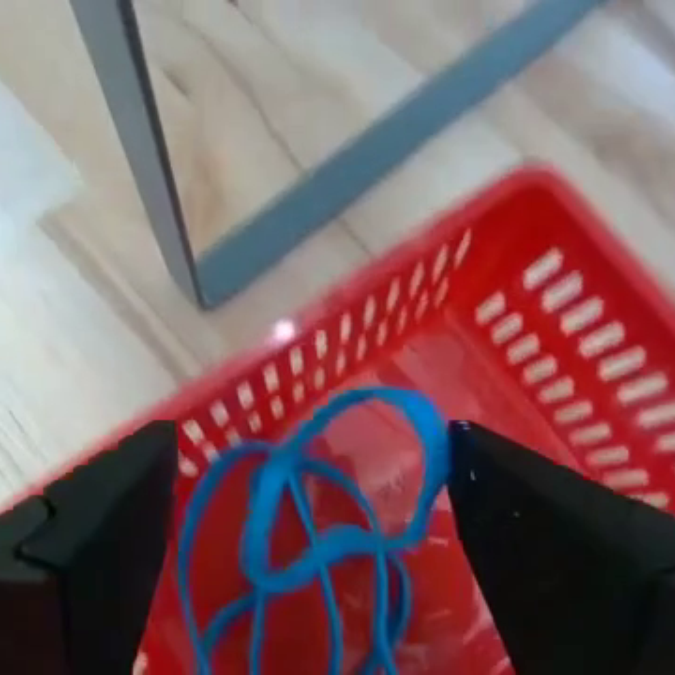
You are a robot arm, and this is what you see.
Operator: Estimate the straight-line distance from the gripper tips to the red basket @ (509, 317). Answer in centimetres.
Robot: 8.5
